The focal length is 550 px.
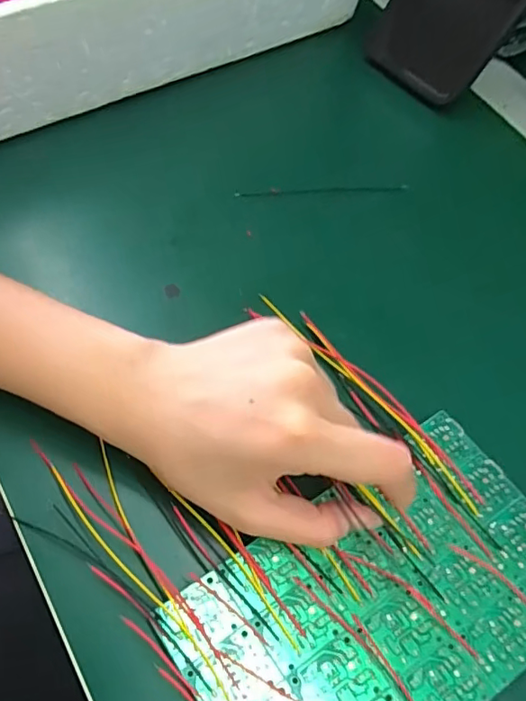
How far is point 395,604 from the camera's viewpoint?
0.244 metres

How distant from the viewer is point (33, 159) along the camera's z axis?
377 millimetres

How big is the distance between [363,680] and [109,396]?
15.8cm

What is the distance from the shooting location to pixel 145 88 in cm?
39.0

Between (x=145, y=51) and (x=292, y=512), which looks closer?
(x=292, y=512)

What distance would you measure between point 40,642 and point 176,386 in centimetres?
23.1

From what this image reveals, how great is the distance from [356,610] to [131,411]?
0.130 meters

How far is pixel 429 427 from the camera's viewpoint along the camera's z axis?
0.287 metres

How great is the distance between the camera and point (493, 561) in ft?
0.856

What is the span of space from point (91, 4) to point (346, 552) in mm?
327

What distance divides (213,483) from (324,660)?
89 millimetres

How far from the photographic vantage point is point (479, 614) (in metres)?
0.249

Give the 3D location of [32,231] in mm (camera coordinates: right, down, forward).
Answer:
(-184, -91, 409)

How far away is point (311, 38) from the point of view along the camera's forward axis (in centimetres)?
44.1

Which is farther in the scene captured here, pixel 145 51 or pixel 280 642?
pixel 145 51

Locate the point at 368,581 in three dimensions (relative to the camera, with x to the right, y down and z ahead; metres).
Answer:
(0.043, 0.104, 0.246)

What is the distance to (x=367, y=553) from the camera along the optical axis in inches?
9.91

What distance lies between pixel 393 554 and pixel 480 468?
2.45 inches

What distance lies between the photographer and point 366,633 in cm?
23.6

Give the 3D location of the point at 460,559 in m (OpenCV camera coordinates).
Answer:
(0.083, 0.096, 0.258)
